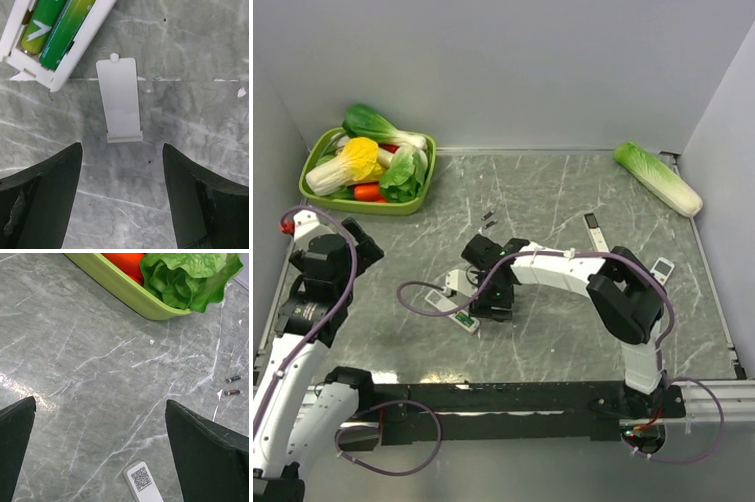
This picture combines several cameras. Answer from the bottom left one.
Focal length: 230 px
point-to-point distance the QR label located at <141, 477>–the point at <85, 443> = 10 centimeters
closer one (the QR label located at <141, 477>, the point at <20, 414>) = the point at <20, 414>
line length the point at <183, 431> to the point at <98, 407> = 26 centimeters
